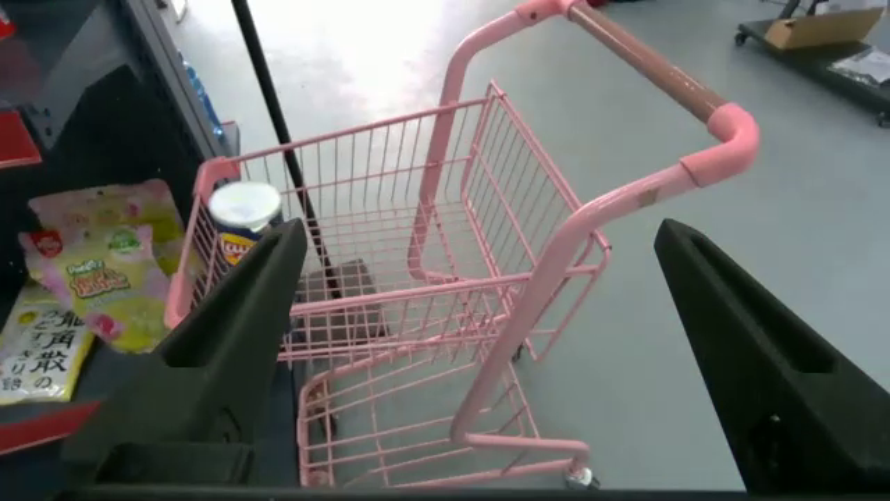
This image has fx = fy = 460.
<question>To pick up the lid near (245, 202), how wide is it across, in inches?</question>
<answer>Around 2.7 inches across.</answer>
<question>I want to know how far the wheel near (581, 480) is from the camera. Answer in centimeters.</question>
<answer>It's roughly 98.5 centimeters from the lens.</answer>
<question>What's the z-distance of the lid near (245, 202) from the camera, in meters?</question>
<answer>The depth is 0.453 meters.</answer>
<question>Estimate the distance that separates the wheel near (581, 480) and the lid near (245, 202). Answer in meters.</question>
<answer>About 0.913 meters apart.</answer>
